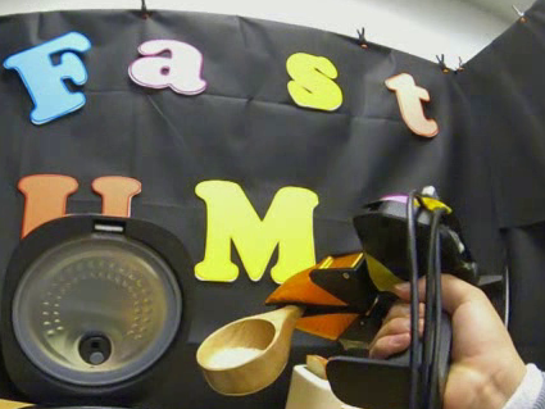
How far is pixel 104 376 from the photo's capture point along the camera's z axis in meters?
0.376

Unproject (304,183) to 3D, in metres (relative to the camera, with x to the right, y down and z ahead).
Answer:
(0.088, -0.063, 1.103)

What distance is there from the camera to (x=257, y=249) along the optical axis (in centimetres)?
100.0

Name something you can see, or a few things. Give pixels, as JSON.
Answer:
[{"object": "wooden spoon", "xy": [248, 351]}]

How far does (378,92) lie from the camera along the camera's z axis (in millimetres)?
1306

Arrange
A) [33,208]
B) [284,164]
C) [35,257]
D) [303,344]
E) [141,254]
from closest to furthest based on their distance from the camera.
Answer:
[35,257] < [141,254] < [33,208] < [303,344] < [284,164]

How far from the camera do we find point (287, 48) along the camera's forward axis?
123.2 cm

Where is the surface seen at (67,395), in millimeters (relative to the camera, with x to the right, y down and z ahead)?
(-205, 229, 346)

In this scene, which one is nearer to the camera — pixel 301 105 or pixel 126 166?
pixel 126 166

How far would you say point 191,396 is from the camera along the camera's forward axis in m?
0.832

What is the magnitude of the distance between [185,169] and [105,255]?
0.640 meters

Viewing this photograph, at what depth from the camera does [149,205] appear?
0.943 metres

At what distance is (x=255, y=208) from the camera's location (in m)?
1.033

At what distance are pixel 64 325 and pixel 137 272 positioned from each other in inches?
4.05

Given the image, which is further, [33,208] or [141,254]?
[33,208]

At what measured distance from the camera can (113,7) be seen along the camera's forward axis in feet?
3.663

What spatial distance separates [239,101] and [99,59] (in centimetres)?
40.1

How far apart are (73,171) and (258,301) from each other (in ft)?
1.875
